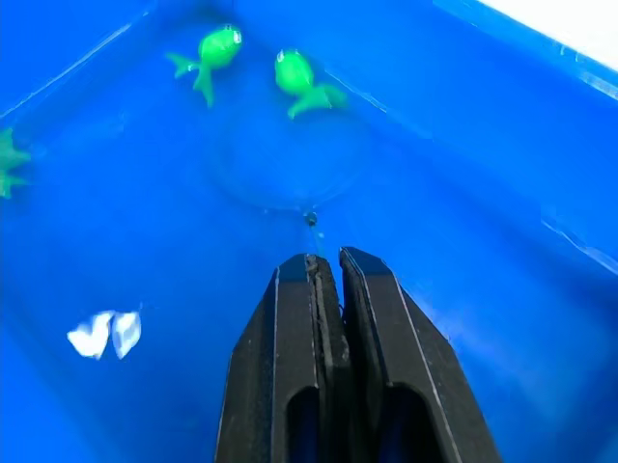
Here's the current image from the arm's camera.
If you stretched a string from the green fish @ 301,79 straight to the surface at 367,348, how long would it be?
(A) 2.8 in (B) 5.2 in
(B) 5.2 in
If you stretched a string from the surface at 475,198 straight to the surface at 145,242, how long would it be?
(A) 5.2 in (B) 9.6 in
(A) 5.2 in
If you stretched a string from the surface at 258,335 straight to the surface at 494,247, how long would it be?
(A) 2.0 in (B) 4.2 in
(B) 4.2 in
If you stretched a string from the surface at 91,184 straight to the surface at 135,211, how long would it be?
1.0 in
